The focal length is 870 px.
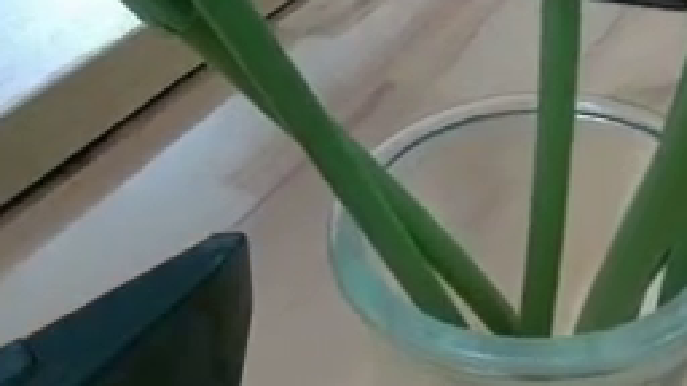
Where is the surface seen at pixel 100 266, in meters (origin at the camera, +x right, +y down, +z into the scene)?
(-0.087, 0.026, 0.329)

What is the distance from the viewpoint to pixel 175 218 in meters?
0.344

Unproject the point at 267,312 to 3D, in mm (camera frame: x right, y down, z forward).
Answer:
(-24, 39, 295)

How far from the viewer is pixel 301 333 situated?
0.284 meters

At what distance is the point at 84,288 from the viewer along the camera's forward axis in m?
0.322

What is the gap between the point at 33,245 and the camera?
34.6 cm

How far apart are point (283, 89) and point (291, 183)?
26.4 centimetres

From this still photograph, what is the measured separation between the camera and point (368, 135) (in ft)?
1.201

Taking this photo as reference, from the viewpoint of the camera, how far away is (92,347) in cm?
7.7

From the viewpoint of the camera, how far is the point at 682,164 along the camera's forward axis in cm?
6.7

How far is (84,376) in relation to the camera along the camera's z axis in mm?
71

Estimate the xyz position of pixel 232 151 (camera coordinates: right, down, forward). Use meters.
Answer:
(-0.046, -0.018, 0.375)

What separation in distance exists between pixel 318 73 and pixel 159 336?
0.341 metres

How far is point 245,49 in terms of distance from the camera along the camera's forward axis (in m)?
0.082

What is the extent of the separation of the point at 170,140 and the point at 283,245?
3.79 inches

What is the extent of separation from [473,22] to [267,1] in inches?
11.23
